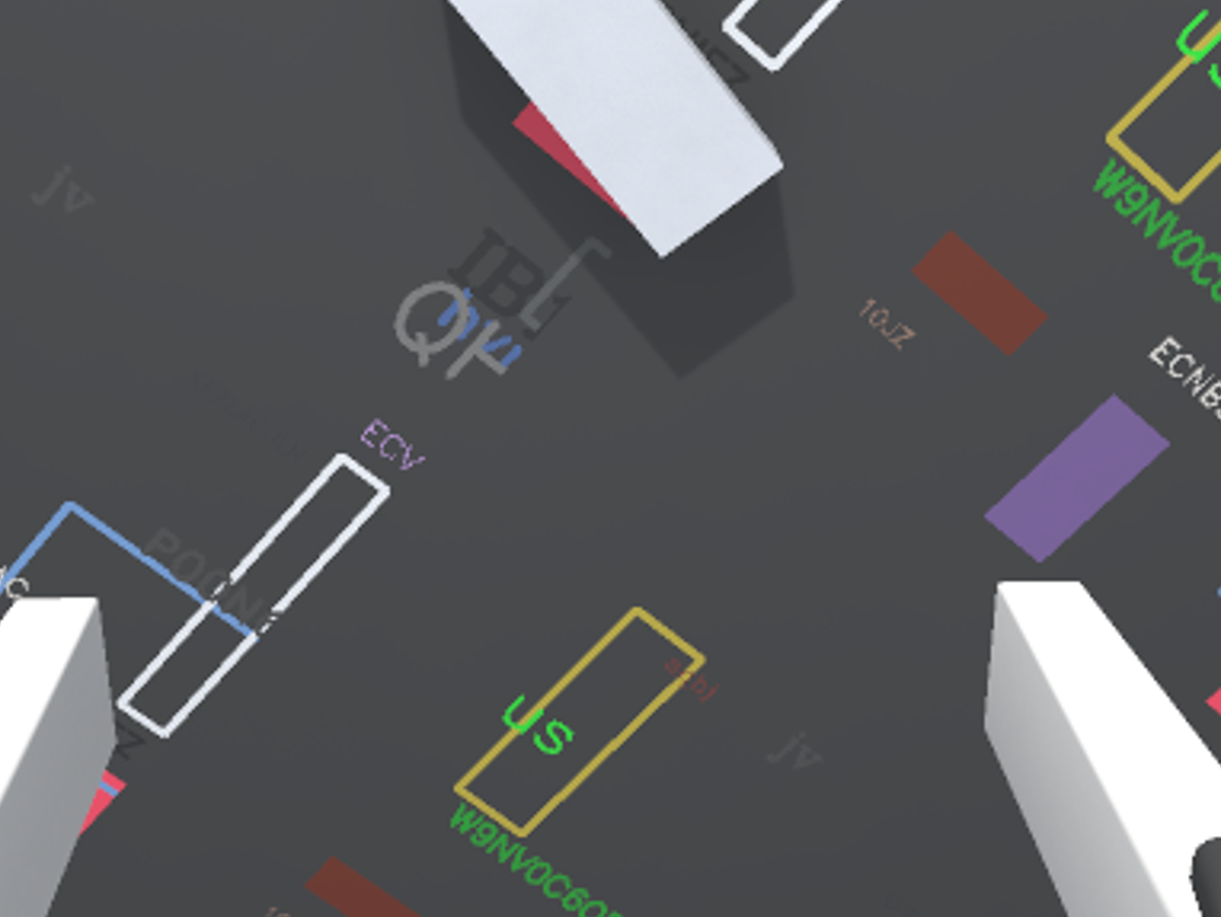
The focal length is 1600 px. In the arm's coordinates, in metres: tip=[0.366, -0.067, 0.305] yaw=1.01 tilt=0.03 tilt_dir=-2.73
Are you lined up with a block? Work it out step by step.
Block: at (605, 62)
Spot straight below the gripper: (564, 60)
Error right in the picture ≈ 0.009 m
Error up in the picture ≈ 0.000 m
Picture right, in the arm's axes = (cos(yaw), sin(yaw)) = (cos(1.01), sin(1.01)) = (0.532, 0.847)
Picture up, in the arm's axes = (-sin(yaw), cos(yaw)) = (-0.847, 0.532)
Move = error right × picture right + error up × picture up = 0.009 × (0.532, 0.847) + 0.000 × (-0.847, 0.532) = (0.005, 0.008) m
Goal = tip + move = (0.366, -0.067) + (0.005, 0.008) = (0.371, -0.059) m
Distance to move = √(0.005² + 0.008²) = 0.009 m
Lined up (within 0.02 m)? 0.009 < 0.02, so yes
